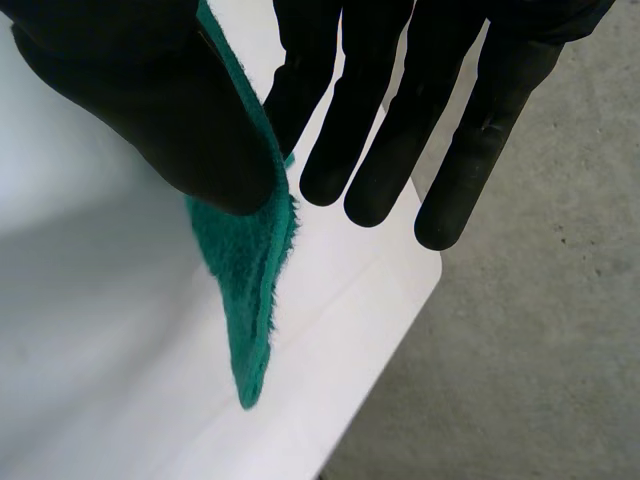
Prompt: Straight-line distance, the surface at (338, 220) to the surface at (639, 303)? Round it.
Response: ~0.52 m.

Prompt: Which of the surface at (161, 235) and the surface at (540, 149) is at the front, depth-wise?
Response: The surface at (161, 235).

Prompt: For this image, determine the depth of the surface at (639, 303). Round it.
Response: ~0.63 m.

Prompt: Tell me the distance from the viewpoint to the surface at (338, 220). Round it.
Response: ~0.52 m.

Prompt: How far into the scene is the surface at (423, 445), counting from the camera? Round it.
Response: ~1.00 m.

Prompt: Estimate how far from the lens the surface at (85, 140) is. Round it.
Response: ~0.29 m.

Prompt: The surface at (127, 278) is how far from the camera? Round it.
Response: ~0.30 m.

